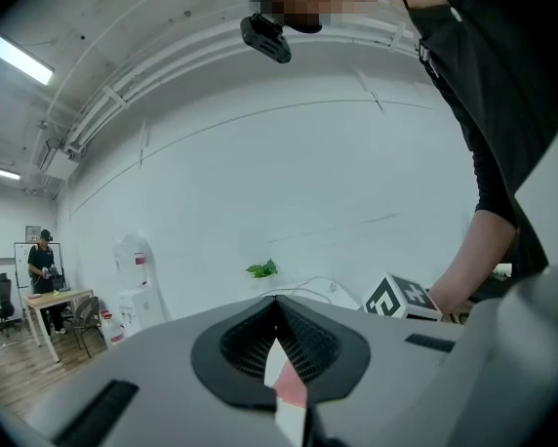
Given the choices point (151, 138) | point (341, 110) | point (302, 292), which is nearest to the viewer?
point (302, 292)

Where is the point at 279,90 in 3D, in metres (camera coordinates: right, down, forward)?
(0.020, -1.161, 1.035)

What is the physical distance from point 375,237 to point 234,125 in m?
1.39

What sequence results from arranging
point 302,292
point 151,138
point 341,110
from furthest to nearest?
point 151,138
point 341,110
point 302,292

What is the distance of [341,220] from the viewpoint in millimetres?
978

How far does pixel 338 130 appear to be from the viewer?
3.253 feet

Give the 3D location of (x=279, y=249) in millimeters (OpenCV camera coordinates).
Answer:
(4, 179, 1009)

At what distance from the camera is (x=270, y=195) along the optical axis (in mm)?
1023

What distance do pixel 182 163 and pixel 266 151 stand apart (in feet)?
2.45

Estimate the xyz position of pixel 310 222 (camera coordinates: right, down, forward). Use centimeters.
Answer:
(21.7, -1.0, 99.7)

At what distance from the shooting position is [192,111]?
3.620 ft

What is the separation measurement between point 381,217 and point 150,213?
1.94m

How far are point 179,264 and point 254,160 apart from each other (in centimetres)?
103.3

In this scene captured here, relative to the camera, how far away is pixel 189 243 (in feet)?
3.47

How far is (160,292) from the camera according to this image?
1.06m

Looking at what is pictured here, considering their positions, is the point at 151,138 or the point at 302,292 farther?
the point at 151,138

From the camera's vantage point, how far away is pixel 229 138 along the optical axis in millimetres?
1059

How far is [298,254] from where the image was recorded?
1.00 meters

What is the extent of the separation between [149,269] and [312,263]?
147.2 cm

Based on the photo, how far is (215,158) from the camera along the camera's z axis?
41.91 inches

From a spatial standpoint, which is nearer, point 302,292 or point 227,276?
point 302,292

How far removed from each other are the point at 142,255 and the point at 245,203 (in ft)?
3.62
